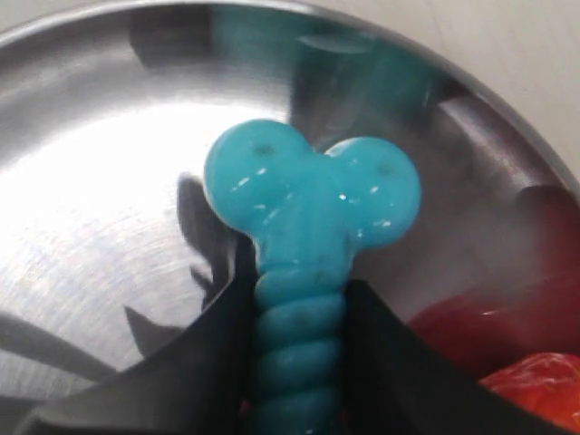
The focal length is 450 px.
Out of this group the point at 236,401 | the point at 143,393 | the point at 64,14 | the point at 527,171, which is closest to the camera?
the point at 143,393

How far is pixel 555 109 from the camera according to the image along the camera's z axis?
15.4 centimetres

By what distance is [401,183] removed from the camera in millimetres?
112

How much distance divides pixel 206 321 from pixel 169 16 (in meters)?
0.086

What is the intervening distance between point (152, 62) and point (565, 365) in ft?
0.493

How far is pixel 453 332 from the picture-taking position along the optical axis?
0.474 feet

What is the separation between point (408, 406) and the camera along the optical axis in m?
0.063

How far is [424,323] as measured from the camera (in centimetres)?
14.4

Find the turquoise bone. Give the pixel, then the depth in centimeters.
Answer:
(308,218), 10.4 centimeters

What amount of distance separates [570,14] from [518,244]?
0.080 metres

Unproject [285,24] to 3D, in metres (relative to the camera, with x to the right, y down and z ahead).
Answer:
(-0.001, -0.051, 0.131)

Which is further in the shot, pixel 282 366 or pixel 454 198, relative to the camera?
pixel 454 198

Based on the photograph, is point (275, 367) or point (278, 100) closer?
point (275, 367)

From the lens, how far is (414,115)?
0.462 feet

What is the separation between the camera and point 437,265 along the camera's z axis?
14.4cm

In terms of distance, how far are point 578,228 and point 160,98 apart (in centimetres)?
13.5

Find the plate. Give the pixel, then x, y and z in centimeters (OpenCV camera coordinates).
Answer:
[101, 208], at (-5.6, 0.3, 13.4)

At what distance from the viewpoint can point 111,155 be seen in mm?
133

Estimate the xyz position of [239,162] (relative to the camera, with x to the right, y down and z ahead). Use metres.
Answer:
(-0.012, -0.009, 0.105)
